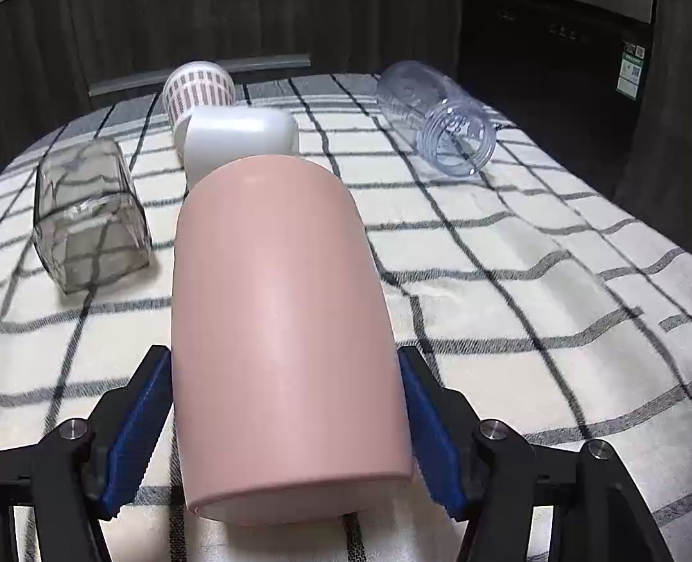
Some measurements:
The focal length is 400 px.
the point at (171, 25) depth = 73 centimeters.
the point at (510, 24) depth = 67 centimeters.
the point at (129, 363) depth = 16 centimeters.
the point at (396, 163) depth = 31 centimeters.
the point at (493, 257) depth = 23 centimeters.
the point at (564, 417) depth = 15 centimeters.
